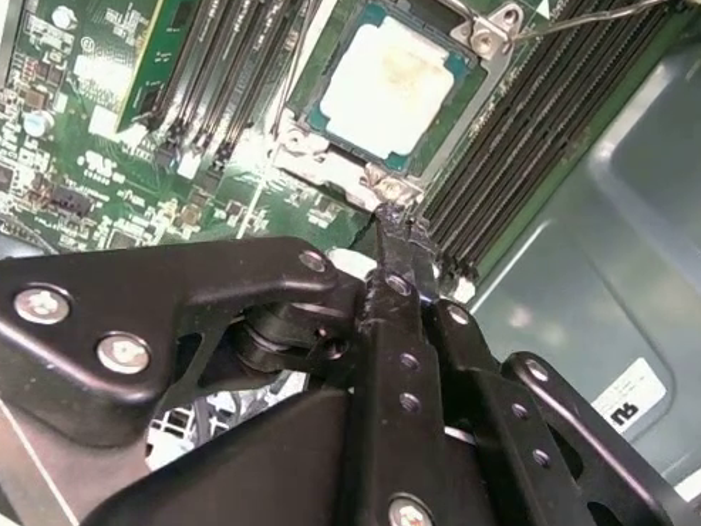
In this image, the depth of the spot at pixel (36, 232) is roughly 26.2 centimetres.
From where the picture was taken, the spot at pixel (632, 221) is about 20.7 centimetres away.
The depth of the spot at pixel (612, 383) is 18.2 centimetres.
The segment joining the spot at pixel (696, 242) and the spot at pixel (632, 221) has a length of 3.1 centimetres.
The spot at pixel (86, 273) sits 7.9 centimetres from the camera.
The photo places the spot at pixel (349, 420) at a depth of 8.0 centimetres.
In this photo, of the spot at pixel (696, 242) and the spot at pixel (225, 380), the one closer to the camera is the spot at pixel (225, 380).
